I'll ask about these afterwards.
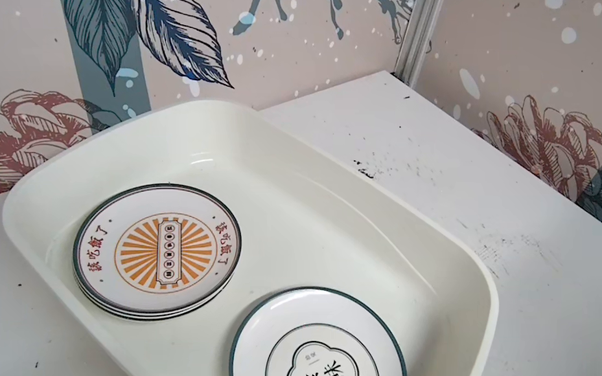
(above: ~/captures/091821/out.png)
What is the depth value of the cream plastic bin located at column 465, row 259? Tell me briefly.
About 47.2 cm.
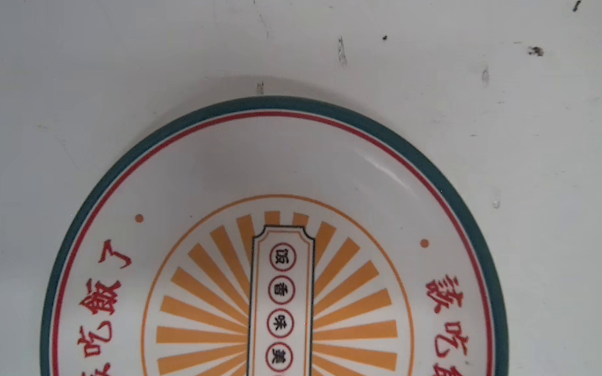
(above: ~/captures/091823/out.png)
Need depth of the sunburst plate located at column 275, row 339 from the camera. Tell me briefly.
About 18.0 cm.
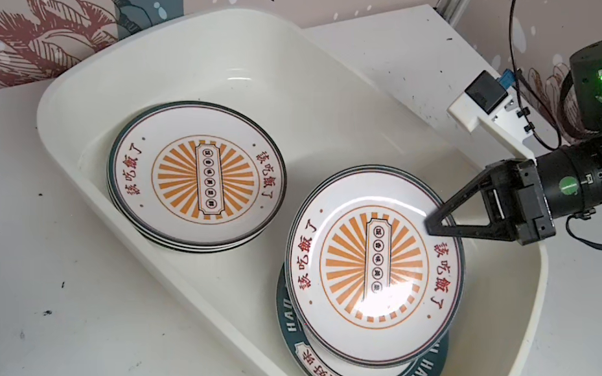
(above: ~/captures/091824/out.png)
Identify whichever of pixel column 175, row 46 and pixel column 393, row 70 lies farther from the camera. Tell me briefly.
Looks like pixel column 393, row 70.
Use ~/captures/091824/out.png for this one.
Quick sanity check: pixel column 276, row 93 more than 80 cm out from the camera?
nope
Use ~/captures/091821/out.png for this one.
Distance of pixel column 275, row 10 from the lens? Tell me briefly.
Close to 70.6 cm.
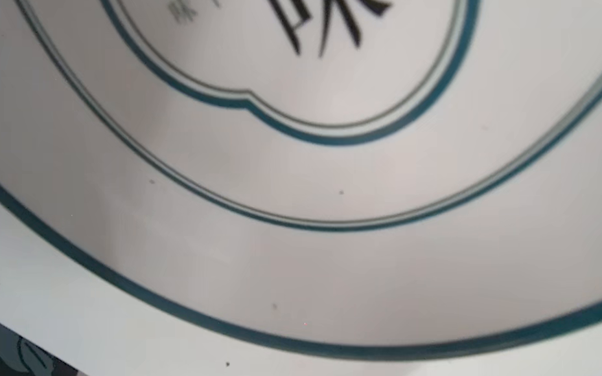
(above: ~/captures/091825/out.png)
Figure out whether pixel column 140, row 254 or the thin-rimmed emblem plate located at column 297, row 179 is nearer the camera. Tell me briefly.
The thin-rimmed emblem plate located at column 297, row 179 is in front.
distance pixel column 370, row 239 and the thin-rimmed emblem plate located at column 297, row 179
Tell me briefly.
Estimated: 2.2 cm.
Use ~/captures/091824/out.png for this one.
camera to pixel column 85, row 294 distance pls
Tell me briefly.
38.9 cm, roughly.
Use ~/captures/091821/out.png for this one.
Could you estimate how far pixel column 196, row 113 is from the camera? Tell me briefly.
About 60.0 cm.
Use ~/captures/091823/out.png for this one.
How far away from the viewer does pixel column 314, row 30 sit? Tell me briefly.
Approximately 20.2 cm.
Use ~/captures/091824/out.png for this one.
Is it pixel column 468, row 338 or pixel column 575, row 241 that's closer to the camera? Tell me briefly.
Pixel column 468, row 338, it seems.
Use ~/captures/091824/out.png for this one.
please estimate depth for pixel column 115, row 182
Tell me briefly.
Pixel column 115, row 182 sits about 42.7 cm away.
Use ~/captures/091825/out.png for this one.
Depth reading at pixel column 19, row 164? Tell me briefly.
I'd estimate 12.3 cm.
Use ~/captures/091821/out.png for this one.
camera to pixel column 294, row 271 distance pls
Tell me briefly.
Around 53.3 cm.
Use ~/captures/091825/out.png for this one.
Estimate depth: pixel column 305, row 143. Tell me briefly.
Its depth is about 9.2 cm.
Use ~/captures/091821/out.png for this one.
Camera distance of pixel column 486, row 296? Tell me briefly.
About 43.9 cm from the camera.
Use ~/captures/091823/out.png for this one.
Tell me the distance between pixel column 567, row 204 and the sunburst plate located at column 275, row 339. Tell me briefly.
About 13.3 cm, straight-line.
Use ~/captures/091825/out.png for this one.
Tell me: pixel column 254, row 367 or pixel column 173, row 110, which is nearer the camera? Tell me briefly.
Going with pixel column 173, row 110.
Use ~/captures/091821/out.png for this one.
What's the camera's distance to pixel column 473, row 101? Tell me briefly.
Approximately 88.8 cm.
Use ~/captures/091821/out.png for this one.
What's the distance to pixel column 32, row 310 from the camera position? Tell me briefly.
It's 45.3 cm away.
